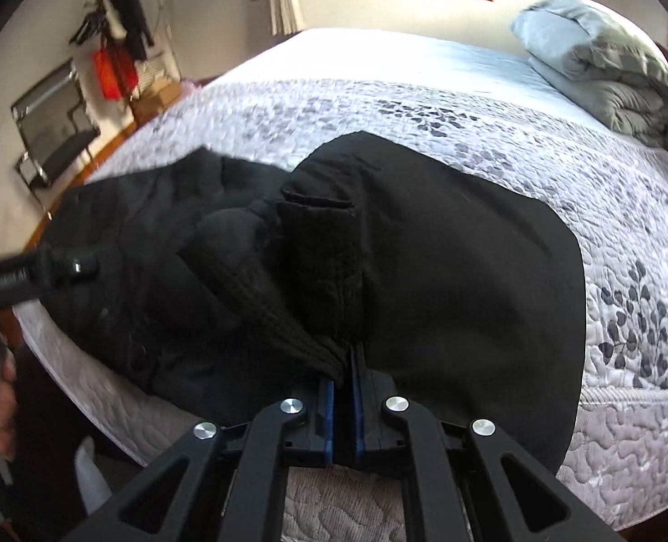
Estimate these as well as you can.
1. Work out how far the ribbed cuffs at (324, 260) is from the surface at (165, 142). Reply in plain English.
A string stretched from the ribbed cuffs at (324, 260) to the surface at (165, 142) would measure 514 millimetres.
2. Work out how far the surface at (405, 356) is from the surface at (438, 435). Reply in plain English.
A string stretched from the surface at (405, 356) to the surface at (438, 435) would measure 71 millimetres.
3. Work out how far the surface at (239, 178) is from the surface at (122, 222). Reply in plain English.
A string stretched from the surface at (239, 178) to the surface at (122, 222) would measure 139 millimetres.
